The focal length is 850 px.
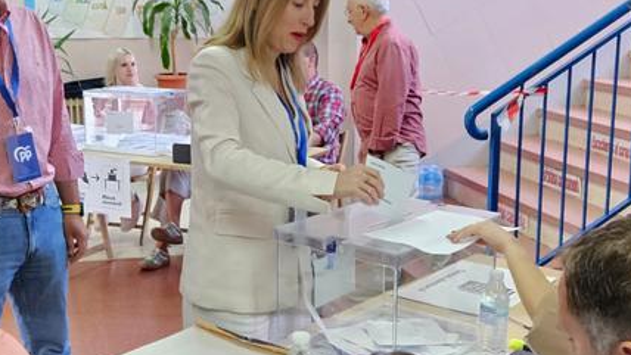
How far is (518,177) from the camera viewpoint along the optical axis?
13.2 ft

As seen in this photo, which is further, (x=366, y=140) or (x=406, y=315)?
(x=366, y=140)

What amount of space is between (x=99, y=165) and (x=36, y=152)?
6.89ft

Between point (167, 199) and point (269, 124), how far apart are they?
10.2 feet

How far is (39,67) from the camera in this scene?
2198mm

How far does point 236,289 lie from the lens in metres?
1.85

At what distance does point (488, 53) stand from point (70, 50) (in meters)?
4.45

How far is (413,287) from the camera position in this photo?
1946mm

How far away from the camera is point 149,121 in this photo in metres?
4.70

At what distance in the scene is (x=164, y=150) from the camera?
4289mm

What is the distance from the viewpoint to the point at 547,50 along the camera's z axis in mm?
5763

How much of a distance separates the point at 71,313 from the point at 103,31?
4959mm

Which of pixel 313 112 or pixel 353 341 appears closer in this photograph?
pixel 353 341

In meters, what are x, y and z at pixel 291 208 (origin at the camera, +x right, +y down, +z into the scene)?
(-0.06, 0.07, 1.91)

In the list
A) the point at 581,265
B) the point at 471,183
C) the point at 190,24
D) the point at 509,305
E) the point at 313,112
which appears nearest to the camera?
the point at 581,265

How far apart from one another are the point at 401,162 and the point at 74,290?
1.83 m

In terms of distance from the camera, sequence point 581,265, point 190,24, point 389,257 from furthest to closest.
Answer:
point 190,24 → point 389,257 → point 581,265

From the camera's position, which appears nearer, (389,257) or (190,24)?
(389,257)

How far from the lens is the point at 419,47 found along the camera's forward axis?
19.0 feet

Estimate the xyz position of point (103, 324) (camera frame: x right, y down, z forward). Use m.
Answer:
(-0.98, 0.68, 3.90)

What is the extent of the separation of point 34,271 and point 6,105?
1.43ft

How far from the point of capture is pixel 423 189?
566cm

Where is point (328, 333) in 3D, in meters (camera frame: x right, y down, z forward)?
(0.03, 0.33, 1.82)
